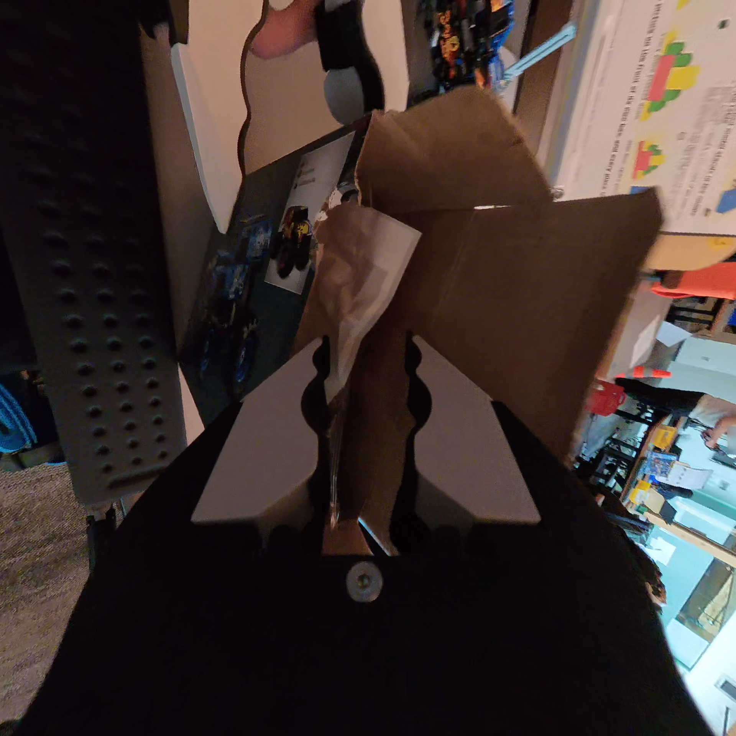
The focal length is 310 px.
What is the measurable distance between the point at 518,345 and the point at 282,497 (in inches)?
4.00

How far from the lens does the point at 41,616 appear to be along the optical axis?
3.232 ft

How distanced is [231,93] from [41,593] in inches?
59.84

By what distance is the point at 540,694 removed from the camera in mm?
39

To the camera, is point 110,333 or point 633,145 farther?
point 633,145

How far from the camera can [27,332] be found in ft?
1.147

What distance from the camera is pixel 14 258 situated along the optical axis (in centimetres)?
23.3

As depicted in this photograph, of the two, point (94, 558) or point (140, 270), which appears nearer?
point (140, 270)

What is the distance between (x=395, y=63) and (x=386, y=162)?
0.070 meters

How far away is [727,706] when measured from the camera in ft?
15.618

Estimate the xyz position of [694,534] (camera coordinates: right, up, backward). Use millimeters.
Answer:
(5279, -2703, -5000)

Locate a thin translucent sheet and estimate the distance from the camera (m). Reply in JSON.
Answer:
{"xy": [366, 271], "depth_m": 0.127}

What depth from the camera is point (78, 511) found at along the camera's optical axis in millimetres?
953

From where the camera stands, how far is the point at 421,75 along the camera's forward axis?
39.2 centimetres

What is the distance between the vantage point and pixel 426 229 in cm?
15.8

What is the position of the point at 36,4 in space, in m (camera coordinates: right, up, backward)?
(-0.215, 0.237, -0.201)

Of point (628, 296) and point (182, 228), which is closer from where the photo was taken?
point (628, 296)

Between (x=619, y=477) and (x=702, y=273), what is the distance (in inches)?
153.06
